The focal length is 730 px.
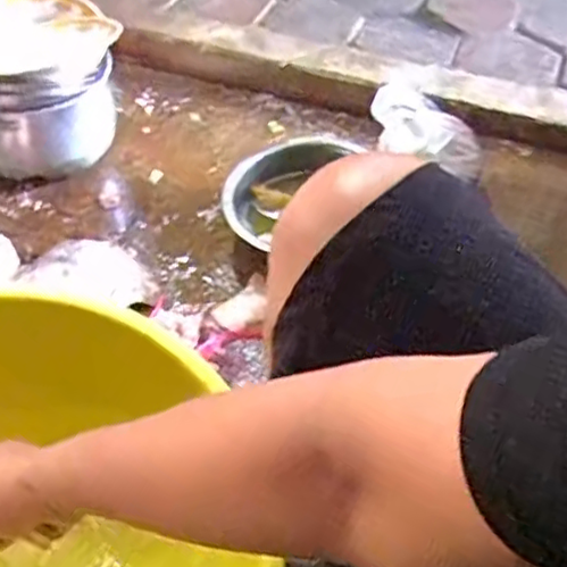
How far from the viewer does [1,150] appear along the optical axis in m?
1.051

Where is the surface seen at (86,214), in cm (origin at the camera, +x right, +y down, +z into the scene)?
(-29.1, -10.3, 107.3)

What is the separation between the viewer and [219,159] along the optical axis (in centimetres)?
115.6

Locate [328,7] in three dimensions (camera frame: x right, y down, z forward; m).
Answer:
(0.099, -0.600, 1.571)

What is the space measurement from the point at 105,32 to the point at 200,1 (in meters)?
0.561

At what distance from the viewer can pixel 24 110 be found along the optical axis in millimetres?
1009

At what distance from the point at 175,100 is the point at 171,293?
0.434 meters

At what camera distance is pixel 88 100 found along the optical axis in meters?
1.060

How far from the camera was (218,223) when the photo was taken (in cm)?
102.4

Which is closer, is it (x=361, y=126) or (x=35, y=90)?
(x=35, y=90)

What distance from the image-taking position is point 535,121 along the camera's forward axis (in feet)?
3.690

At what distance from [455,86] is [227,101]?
383 mm

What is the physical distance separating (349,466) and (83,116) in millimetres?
897

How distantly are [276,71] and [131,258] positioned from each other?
468mm

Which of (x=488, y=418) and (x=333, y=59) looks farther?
(x=333, y=59)

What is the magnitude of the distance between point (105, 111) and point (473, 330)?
33.74 inches

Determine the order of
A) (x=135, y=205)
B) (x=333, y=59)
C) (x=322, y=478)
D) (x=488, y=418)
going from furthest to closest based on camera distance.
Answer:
(x=333, y=59), (x=135, y=205), (x=322, y=478), (x=488, y=418)

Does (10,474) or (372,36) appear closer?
(10,474)

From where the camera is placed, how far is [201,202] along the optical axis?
1111 millimetres

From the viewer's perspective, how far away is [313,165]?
1.075 meters

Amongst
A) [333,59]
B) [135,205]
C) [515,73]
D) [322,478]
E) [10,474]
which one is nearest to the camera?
[322,478]

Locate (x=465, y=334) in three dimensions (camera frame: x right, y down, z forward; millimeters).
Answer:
(99, 28, 399)

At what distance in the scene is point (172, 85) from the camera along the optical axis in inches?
50.17
